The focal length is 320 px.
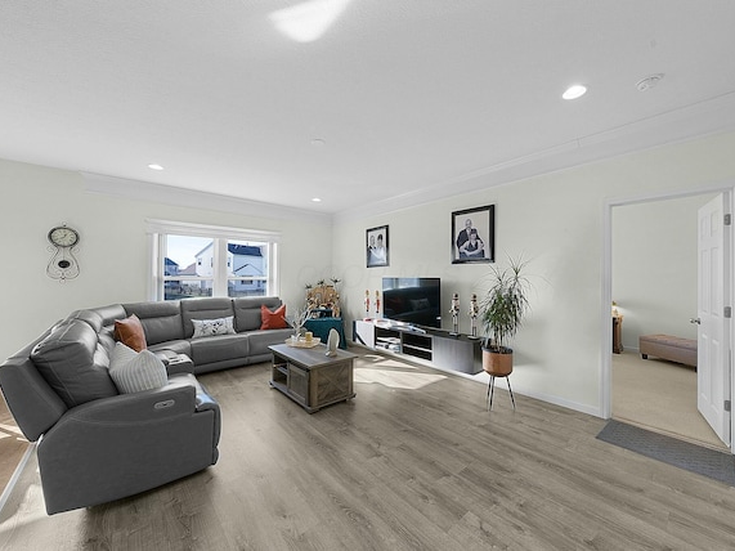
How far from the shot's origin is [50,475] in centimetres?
168

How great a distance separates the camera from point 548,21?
5.12 ft

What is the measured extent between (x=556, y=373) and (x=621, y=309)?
3.49m

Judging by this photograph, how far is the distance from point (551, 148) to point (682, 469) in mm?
2789

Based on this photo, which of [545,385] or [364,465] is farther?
[545,385]

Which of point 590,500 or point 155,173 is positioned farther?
point 155,173

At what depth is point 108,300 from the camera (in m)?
4.37

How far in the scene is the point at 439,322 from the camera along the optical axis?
4212mm

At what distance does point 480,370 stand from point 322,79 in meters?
3.23

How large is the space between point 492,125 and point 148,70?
2520mm

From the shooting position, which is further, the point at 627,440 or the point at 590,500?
the point at 627,440

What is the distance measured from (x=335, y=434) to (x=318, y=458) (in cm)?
35

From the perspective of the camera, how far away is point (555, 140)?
2936 mm

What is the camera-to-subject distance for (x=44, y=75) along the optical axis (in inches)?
82.5

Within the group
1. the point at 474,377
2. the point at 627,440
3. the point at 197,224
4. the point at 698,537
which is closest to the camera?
the point at 698,537

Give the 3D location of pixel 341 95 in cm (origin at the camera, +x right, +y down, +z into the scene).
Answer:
(-18, -128, 227)

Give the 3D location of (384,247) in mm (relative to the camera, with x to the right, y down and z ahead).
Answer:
(289, -459, 5251)

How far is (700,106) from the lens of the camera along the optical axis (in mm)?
2259

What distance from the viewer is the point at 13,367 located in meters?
1.57

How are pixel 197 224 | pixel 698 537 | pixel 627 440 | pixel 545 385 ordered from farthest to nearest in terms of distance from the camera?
pixel 197 224
pixel 545 385
pixel 627 440
pixel 698 537

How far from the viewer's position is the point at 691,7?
1454 millimetres

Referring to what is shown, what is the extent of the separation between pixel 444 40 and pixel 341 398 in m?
3.00

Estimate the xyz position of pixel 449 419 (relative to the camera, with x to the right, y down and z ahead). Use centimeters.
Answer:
(76, 131, 286)
